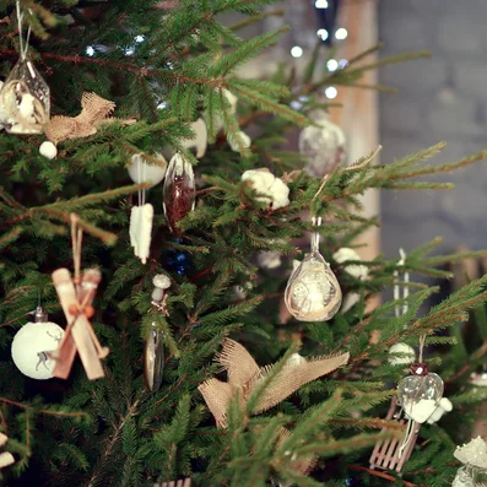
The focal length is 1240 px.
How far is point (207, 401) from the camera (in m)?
1.348
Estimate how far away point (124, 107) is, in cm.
135.3
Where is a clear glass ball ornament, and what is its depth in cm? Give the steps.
Position in the image: (23, 101)
Edges: (22, 134), (25, 59)
Span in pixels = √((25 − 22)² + (134 − 59)²) = 75 px
Actual span ≈ 7.6 cm
Depth = focal length × actual span / span in pixels = 1240 × 7.6 / 75 = 125.7 cm
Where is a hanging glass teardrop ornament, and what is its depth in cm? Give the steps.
Position in the image: (313, 287)
Edges: (312, 320), (315, 218)
Span in pixels = √((315 − 312)² + (320 − 218)²) = 102 px
Actual span ≈ 11.2 cm
Depth = focal length × actual span / span in pixels = 1240 × 11.2 / 102 = 136.2 cm
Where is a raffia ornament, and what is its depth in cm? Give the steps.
Position in the image: (256, 377)
Edges: (199, 390), (348, 360)
Span in pixels = √((348 − 199)² + (390 − 360)²) = 152 px
Actual span ≈ 16.6 cm
Depth = focal length × actual span / span in pixels = 1240 × 16.6 / 152 = 135.4 cm
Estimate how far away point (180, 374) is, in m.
1.366
